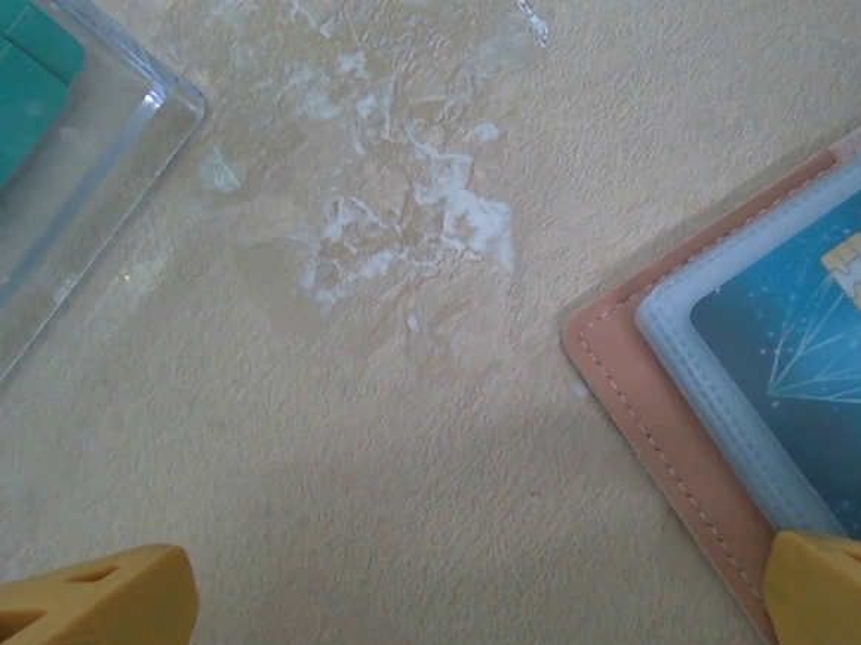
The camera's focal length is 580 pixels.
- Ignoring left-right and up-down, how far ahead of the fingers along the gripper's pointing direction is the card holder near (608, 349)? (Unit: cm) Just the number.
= 2.6
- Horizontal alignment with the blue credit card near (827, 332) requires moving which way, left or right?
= right
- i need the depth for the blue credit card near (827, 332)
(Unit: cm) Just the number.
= 9.1
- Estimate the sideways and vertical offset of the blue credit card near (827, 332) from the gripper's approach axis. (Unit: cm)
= right by 5.6, up by 3.5
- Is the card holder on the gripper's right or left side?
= right
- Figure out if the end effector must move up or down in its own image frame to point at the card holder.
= up
